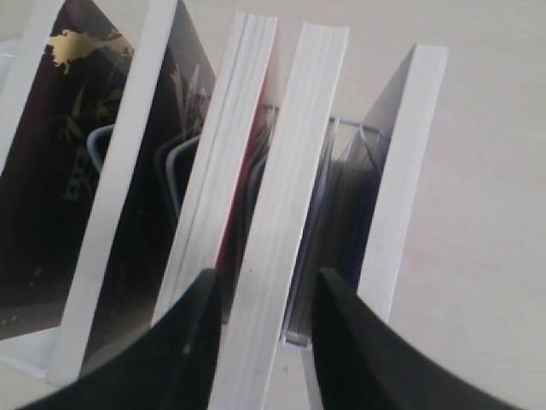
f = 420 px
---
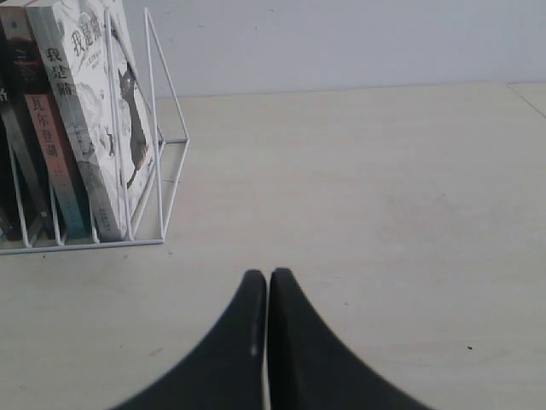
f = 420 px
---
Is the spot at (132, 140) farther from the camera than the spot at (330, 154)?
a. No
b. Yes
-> a
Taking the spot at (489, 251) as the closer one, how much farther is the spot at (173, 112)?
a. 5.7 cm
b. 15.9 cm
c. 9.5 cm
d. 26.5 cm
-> d
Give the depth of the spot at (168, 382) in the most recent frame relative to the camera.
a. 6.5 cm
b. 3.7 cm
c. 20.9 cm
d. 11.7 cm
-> a
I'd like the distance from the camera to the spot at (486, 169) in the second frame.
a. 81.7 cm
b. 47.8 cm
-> b
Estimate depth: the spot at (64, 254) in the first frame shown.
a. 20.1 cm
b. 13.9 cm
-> a
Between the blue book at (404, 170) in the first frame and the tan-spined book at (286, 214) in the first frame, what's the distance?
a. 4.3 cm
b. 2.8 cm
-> a
